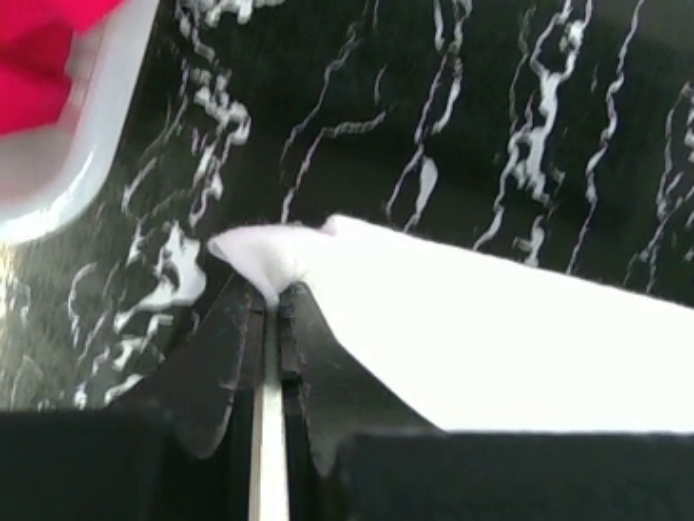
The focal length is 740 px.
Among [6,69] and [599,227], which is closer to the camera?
[6,69]

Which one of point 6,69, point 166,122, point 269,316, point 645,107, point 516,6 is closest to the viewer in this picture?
point 269,316

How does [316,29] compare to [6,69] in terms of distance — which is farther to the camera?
[316,29]

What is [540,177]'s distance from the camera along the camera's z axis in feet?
1.291

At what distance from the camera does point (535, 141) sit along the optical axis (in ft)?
1.273

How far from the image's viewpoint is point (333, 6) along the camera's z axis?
0.346 metres

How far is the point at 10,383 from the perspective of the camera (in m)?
0.349

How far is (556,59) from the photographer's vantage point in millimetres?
381

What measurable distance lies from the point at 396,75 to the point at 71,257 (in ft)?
0.591

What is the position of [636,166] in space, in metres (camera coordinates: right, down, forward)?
(0.154, -0.051, 0.406)

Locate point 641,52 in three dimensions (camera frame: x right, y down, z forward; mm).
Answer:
(154, -109, 392)

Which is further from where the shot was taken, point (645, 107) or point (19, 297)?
point (645, 107)

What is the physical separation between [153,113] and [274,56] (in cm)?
6.4

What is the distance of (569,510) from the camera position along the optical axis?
3.4cm

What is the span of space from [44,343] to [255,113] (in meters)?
0.150

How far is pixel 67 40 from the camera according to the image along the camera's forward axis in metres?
0.255

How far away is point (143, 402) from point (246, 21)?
28.6 cm

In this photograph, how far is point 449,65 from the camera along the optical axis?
36.7 cm

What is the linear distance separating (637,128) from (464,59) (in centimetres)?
10.5

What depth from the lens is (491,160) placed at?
384 millimetres

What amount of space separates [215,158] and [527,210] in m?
0.165

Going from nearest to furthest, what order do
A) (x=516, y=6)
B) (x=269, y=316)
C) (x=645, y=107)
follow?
1. (x=269, y=316)
2. (x=516, y=6)
3. (x=645, y=107)

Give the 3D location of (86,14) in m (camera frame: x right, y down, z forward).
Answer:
(-0.077, -0.073, 0.209)
